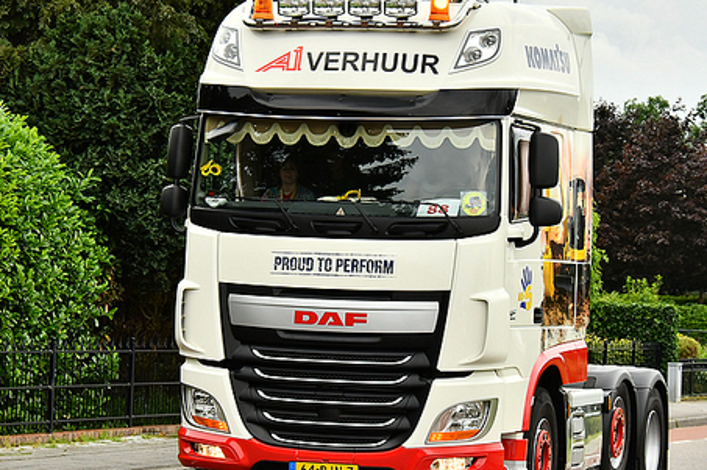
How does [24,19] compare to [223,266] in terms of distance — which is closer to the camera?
[223,266]

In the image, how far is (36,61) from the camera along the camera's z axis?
2189 cm

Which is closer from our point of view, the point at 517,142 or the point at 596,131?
the point at 517,142

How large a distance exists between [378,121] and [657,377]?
5254 millimetres

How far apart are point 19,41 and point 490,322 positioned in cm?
1705

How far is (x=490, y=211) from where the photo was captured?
1041cm

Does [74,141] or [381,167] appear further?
[74,141]

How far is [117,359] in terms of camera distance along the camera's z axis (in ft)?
60.0

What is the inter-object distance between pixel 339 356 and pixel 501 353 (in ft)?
3.88

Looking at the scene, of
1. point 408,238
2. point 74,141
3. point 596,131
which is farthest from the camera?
point 596,131

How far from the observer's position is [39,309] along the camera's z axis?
17.4 meters

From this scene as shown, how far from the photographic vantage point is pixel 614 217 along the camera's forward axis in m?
63.1

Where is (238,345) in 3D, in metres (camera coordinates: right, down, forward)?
(-0.86, 0.82, 10.56)

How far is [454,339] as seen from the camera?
1031 centimetres

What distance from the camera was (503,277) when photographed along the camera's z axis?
34.3ft

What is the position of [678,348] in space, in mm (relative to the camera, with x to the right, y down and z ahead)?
(7878, 2766, 34718)

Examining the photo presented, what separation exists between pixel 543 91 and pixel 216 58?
2625 millimetres

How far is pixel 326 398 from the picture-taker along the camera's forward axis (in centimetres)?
1042

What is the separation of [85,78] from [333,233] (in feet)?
39.4

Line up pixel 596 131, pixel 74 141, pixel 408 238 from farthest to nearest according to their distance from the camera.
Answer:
pixel 596 131
pixel 74 141
pixel 408 238

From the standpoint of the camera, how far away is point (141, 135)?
2123 cm

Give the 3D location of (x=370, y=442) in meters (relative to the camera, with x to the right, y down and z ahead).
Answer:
(0.13, 1.51, 10.39)

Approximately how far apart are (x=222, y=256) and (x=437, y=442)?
82.3 inches
